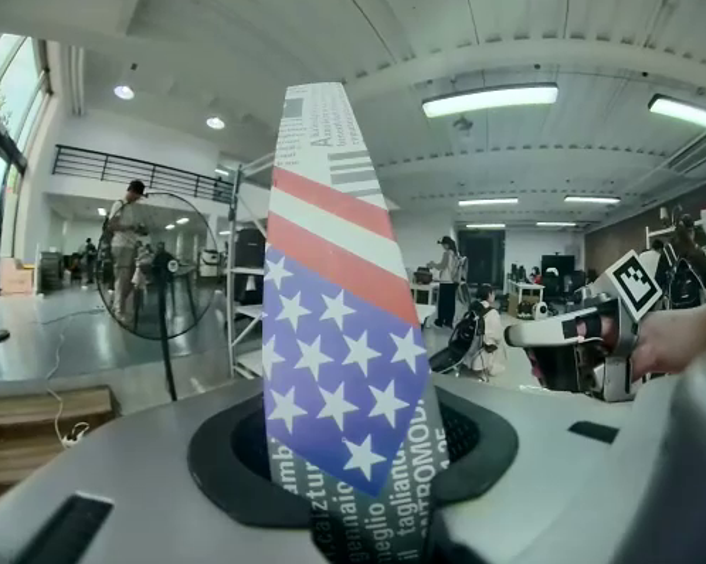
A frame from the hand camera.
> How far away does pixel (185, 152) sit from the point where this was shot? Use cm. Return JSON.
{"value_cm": 489.7}
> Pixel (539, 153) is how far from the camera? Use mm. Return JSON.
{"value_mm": 2304}
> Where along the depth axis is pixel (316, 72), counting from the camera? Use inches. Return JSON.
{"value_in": 58.4}
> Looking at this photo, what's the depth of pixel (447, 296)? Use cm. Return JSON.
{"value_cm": 379.7}
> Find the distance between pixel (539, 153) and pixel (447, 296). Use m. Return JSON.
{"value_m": 2.889}
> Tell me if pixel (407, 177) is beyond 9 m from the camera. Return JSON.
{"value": false}
